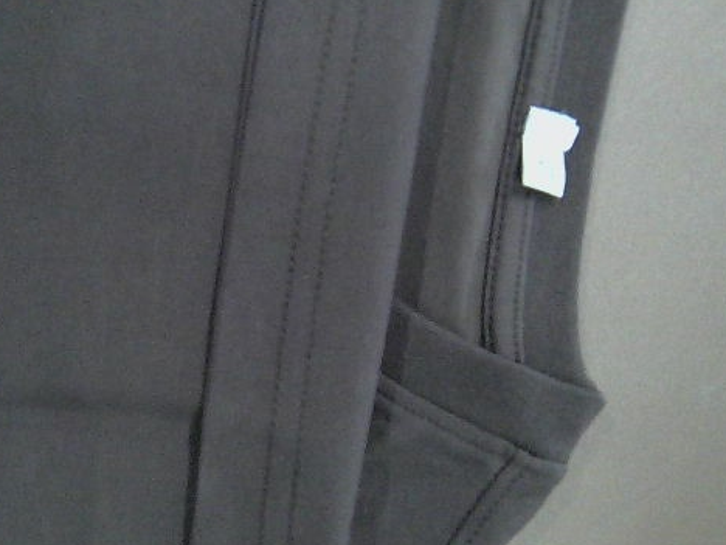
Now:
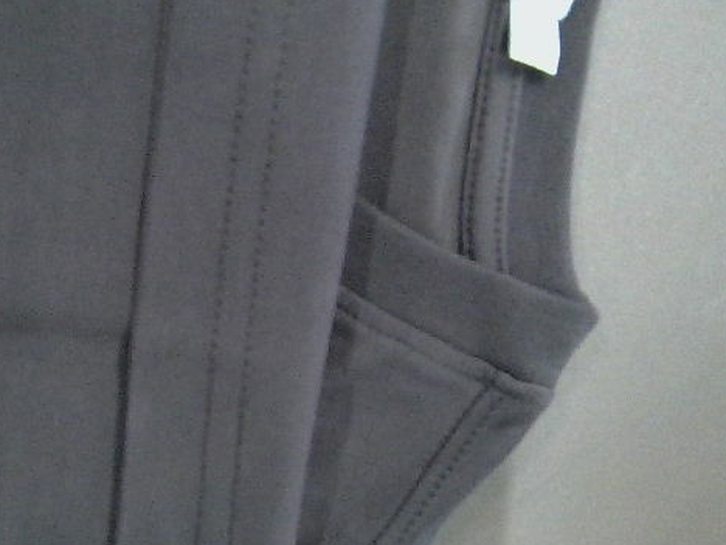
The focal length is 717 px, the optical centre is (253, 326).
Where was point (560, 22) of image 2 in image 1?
[566, 153]
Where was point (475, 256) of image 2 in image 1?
[496, 350]
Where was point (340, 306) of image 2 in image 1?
[379, 391]
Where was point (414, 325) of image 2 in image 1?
[443, 408]
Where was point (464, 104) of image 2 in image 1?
[484, 222]
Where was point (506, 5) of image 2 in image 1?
[519, 141]
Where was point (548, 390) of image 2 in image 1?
[561, 466]
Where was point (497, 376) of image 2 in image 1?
[516, 453]
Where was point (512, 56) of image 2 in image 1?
[525, 183]
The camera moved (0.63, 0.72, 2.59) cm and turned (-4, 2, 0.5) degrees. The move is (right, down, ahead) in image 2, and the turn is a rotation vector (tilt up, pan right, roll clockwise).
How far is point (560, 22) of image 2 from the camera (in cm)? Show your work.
Match in image 1: (566, 153)
Lens distortion: small
Corrected for the turn = (566, 153) rotated by (4, -2, -0.5) degrees = (541, 99)
Disparity in y = 99 − 22 = 77 px
Pixels from centre = 99 − 326 = -227 px
Depth = (focal length × move down − pixels from centre × move ahead) ÷ disparity = (717 × 0.72 − (-227) × 2.59) ÷ 77 = (516.24 − (-587.93)) ÷ 77 = 1104.17 ÷ 77 = 14.3 cm
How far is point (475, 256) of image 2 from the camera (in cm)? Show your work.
Match in image 1: (496, 350)
Lens distortion: small
Corrected for the turn = (496, 350) rotated by (4, -2, -0.5) degrees = (468, 298)
Disparity in y = 298 − 256 = 42 px
Pixels from centre = 298 − 326 = -28 px
Depth = (focal length × move down − pixels from centre × move ahead) ÷ disparity = (717 × 0.72 − (-28) × 2.59) ÷ 42 = (516.24 − (-72.52)) ÷ 42 = 588.76 ÷ 42 = 14.0 cm
